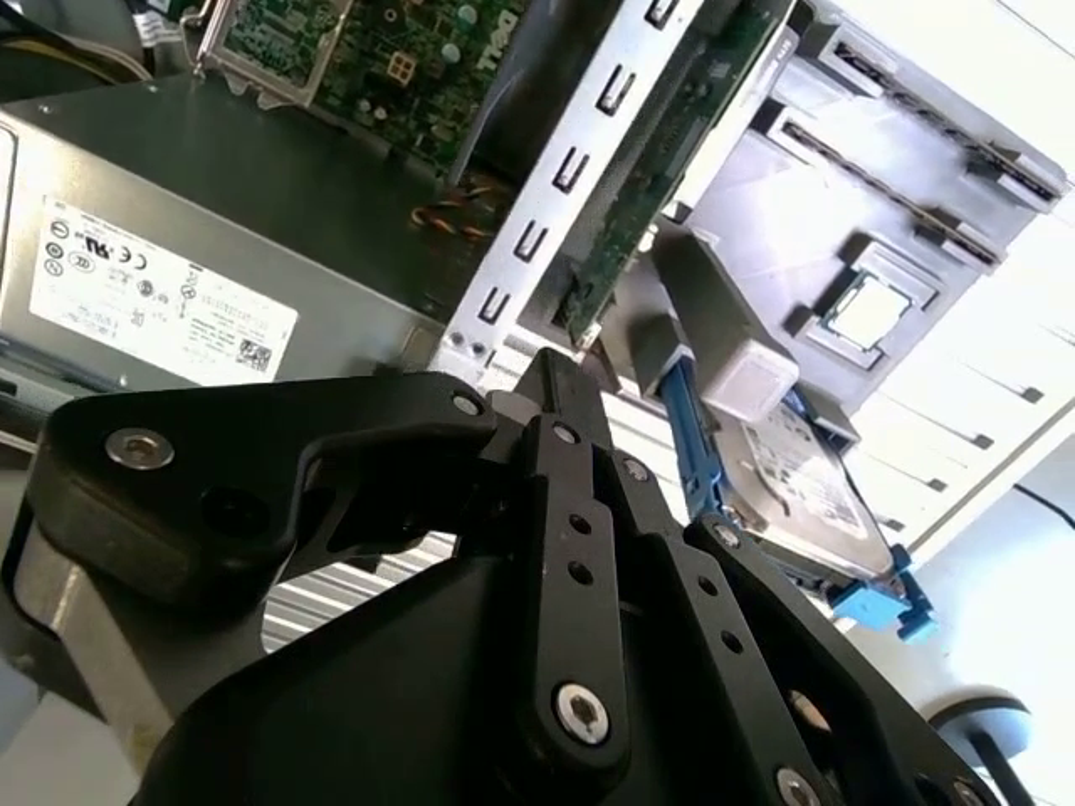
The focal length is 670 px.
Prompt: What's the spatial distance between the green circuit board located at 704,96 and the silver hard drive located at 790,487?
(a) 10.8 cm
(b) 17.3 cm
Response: (b)

